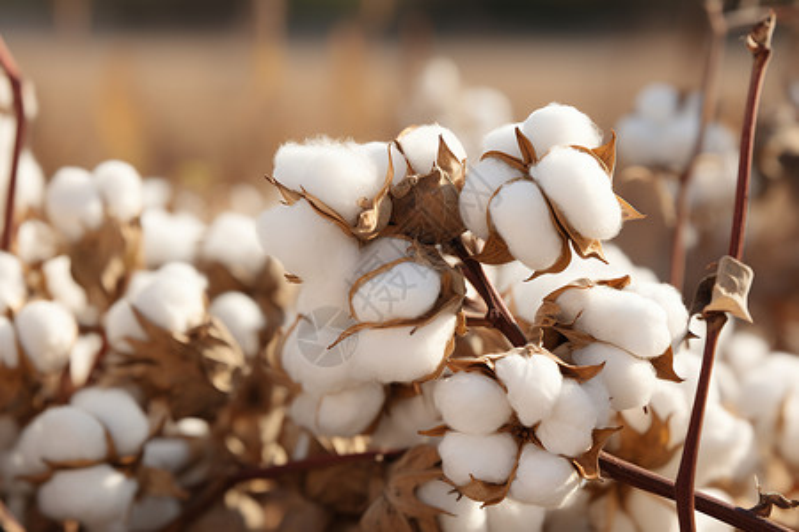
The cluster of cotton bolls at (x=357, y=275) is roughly 85 mm across.
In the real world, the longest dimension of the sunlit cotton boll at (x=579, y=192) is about 43 mm.
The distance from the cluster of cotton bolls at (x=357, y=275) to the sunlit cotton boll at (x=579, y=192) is 100 mm.
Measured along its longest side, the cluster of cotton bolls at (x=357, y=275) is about 121 mm.
